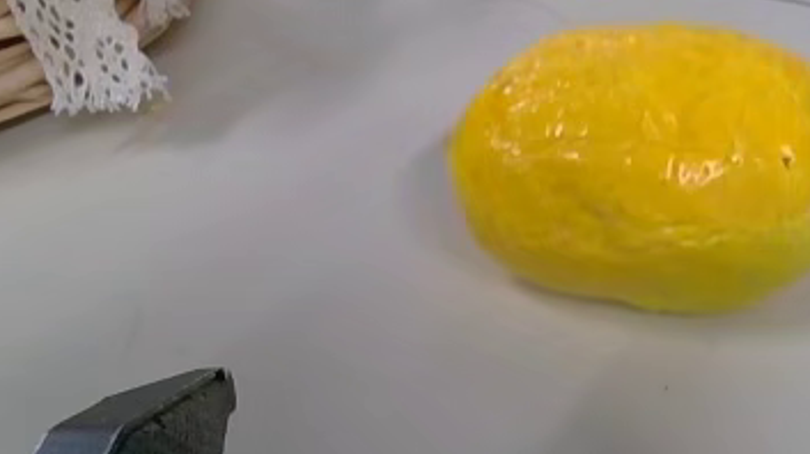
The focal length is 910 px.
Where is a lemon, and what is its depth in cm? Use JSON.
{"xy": [661, 163], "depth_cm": 15.5}
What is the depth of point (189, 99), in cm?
24.0
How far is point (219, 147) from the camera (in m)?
0.224
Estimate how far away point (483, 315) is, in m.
0.180
